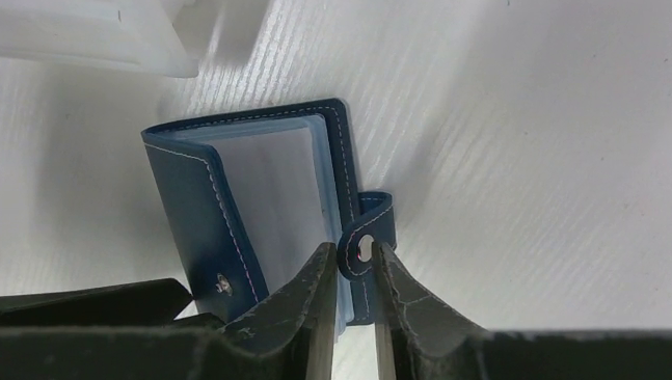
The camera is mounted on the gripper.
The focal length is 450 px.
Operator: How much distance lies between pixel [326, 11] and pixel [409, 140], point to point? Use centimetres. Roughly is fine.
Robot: 6 cm
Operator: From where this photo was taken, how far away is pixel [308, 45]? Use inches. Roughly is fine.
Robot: 7 in
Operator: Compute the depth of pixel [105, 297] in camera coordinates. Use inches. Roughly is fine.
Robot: 7 in
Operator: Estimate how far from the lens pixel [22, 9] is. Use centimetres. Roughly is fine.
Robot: 14 cm
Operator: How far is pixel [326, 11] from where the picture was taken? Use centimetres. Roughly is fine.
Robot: 17 cm
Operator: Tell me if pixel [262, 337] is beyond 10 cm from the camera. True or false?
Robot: false
